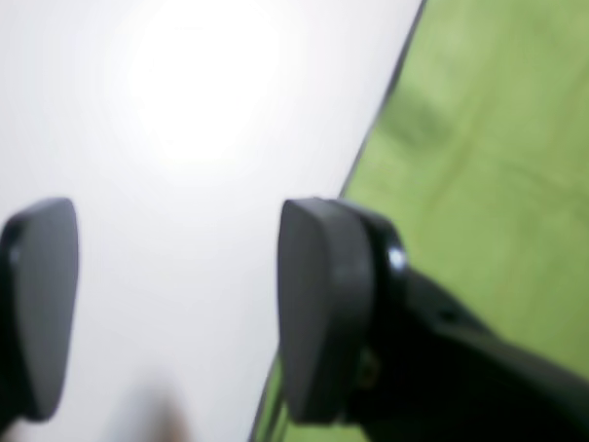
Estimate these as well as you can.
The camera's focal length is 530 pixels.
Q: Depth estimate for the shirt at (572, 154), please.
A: ~10 in
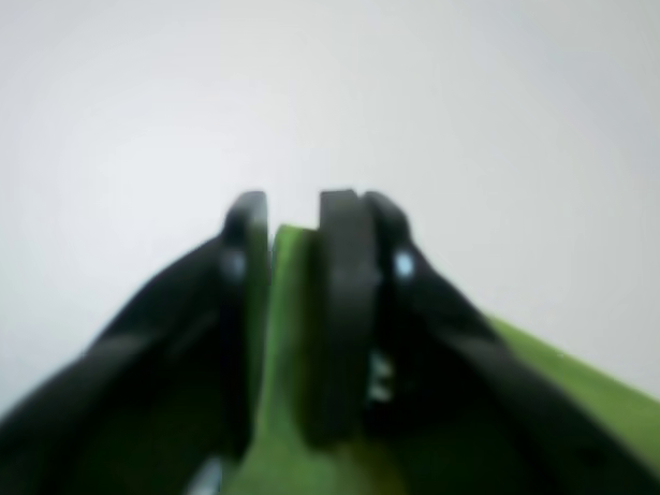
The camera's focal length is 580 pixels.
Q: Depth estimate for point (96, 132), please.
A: ~5 in
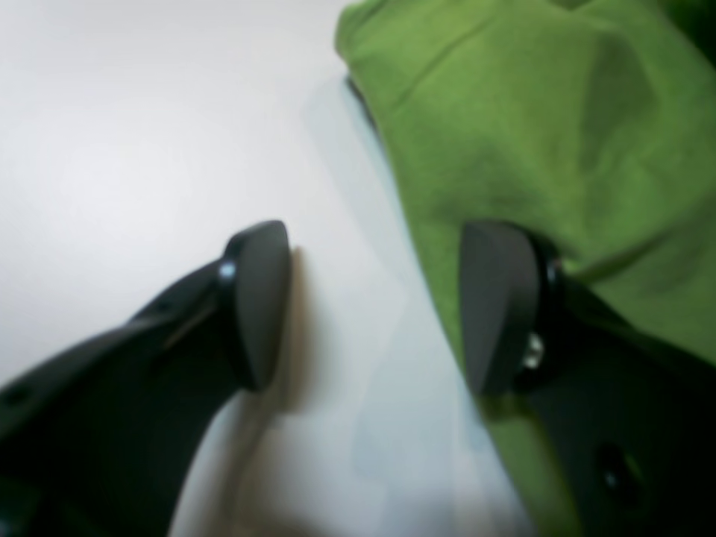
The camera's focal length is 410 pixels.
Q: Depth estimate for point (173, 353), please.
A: ~3 in
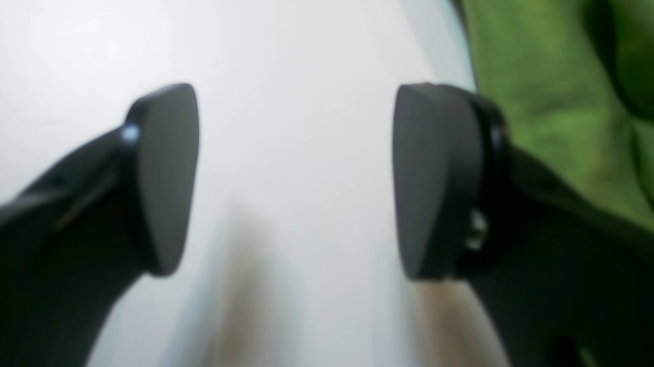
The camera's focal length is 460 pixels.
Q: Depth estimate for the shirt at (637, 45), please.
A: ~5 in
